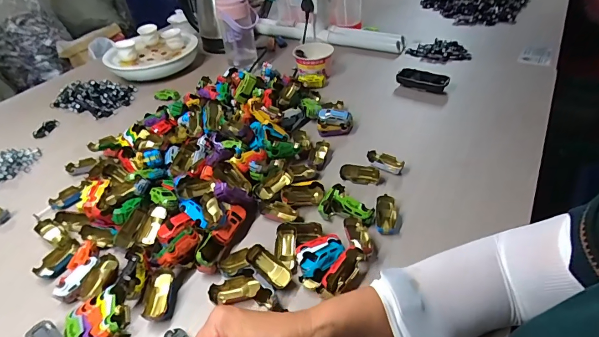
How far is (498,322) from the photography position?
36.9 cm

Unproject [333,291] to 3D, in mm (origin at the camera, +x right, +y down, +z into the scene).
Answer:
(42, 152, 449)

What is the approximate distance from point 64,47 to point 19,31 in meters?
0.246

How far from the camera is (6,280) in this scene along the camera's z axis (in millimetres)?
521

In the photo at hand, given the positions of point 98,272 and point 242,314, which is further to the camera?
point 98,272

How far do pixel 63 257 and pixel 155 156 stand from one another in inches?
7.89

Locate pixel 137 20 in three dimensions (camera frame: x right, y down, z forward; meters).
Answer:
(-1.023, -0.937, 2.304)

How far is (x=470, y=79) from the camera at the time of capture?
0.761 m

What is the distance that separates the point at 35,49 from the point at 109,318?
2.105 meters

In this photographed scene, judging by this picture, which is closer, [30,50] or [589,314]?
[589,314]

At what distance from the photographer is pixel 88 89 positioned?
895mm

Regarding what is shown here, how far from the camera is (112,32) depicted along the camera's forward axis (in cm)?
198.6

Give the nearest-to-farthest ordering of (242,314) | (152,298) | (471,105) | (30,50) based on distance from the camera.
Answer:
(242,314)
(152,298)
(471,105)
(30,50)

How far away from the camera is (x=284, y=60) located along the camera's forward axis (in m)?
0.989

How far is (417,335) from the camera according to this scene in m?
0.335

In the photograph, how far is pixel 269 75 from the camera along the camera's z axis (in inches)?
32.38

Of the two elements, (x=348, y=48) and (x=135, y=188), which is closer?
(x=135, y=188)

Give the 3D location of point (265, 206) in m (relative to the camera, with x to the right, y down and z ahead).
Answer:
(-0.052, 0.059, 0.563)

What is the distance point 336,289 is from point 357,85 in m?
0.507

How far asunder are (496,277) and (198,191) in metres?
0.424

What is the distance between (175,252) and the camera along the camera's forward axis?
0.473m

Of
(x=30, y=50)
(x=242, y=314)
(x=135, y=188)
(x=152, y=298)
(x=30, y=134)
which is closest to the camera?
(x=242, y=314)

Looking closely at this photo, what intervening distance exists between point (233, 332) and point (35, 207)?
506 millimetres
